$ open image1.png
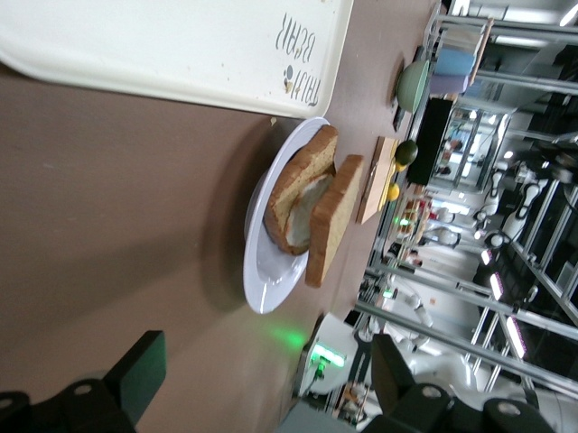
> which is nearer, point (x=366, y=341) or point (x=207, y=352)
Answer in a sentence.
It looks like point (x=207, y=352) is nearer.
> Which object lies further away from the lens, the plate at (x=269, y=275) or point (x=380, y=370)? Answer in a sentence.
That would be the plate at (x=269, y=275).
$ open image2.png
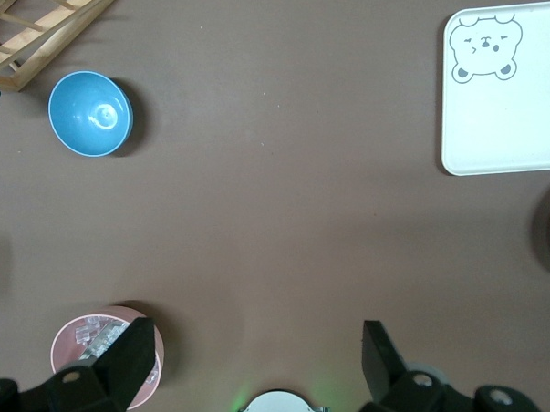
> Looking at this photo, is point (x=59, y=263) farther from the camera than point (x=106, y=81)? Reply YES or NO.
YES
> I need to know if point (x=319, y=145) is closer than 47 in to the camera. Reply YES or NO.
YES
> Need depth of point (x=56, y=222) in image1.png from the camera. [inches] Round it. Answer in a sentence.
The depth is 7 in.
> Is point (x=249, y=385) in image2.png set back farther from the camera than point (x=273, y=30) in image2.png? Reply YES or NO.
YES
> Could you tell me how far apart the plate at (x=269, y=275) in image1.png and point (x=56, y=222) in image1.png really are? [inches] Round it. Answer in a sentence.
They're about 10 in apart.
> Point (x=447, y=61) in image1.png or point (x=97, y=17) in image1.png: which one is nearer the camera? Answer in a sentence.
The closer one is point (x=97, y=17) in image1.png.
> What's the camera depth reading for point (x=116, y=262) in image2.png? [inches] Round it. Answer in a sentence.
It's roughly 27 in from the lens.
